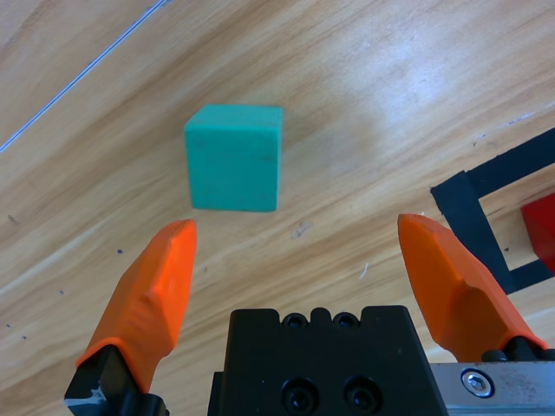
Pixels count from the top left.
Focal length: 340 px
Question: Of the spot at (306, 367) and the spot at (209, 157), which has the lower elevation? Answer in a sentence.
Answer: The spot at (209, 157) is lower.

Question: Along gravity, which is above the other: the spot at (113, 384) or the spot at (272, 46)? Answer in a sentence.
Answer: The spot at (113, 384) is higher.

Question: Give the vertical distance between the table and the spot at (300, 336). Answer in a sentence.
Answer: Its height is 12.8 centimetres.

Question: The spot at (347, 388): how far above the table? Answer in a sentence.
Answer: It's 13.9 centimetres up.

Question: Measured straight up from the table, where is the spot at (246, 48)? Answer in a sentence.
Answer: It's 0.0 centimetres up.

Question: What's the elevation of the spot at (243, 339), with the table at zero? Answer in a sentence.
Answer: It's 12.9 centimetres up.

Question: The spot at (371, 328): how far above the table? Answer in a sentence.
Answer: It's 12.6 centimetres up.

